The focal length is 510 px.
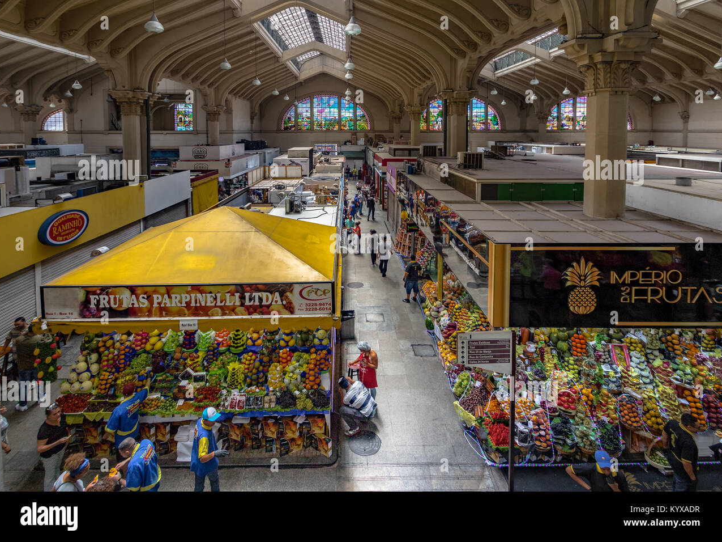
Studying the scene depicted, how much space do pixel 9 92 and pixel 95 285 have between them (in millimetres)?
28575

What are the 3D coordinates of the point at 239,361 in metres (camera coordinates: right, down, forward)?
(-1.56, 1.16, 6.56)

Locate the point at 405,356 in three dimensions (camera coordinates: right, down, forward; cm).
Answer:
(80, 154, 917)

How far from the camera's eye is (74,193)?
474 inches

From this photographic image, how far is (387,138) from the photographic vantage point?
42317mm

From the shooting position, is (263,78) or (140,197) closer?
(140,197)

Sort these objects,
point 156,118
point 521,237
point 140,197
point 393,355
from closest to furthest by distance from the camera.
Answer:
point 521,237, point 393,355, point 140,197, point 156,118

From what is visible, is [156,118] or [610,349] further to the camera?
[156,118]

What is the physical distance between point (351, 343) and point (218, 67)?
2183cm

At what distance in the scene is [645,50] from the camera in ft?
23.6

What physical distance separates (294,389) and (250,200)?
35.4 ft

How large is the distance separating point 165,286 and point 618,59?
267 inches

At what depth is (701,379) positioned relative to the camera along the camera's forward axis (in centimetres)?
626

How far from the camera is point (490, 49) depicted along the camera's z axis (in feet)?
51.7

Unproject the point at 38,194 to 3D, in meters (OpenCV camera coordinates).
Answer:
(-7.02, -1.67, 11.14)

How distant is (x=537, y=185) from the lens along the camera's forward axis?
9279 mm

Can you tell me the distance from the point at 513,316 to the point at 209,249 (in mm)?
3696

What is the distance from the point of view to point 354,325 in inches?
411

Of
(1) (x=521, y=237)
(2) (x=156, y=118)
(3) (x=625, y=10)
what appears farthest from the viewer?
(2) (x=156, y=118)

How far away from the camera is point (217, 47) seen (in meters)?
23.1

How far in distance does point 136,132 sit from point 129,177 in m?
1.77

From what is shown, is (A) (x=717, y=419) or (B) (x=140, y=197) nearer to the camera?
(A) (x=717, y=419)

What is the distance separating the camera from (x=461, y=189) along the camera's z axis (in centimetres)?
1075
